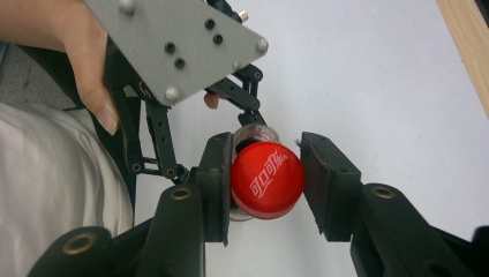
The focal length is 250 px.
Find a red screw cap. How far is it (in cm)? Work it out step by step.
Pixel: (268, 179)
Opposite edges: (267, 142), (267, 218)
Size in pixels = 218 − 142 = 76 px
Real size ≈ 2.8 cm
Depth = focal length × real size / size in pixels = 250 × 2.8 / 76 = 9.2 cm
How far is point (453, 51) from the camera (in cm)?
39.5
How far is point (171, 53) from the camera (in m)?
0.109
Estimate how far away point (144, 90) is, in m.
0.154
